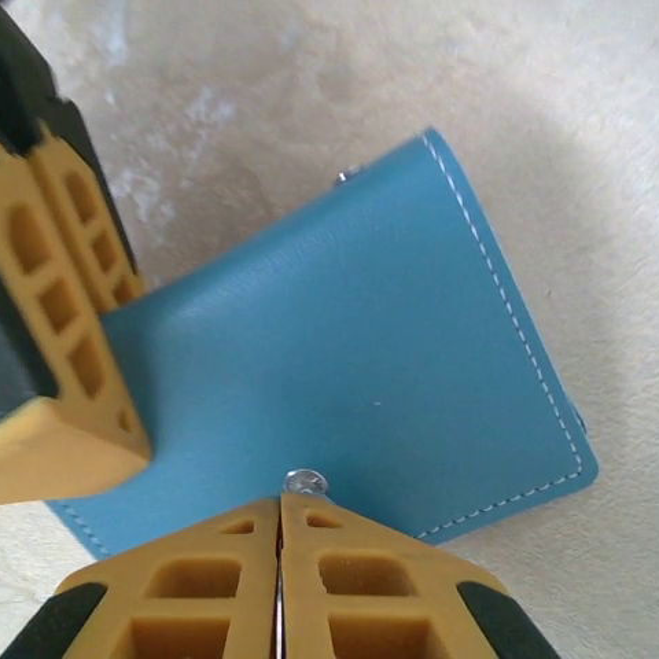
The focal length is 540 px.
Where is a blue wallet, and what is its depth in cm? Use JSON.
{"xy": [359, 346], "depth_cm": 9.6}
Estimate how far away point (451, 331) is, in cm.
9.3
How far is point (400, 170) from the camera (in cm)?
8.7
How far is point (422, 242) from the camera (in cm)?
8.9
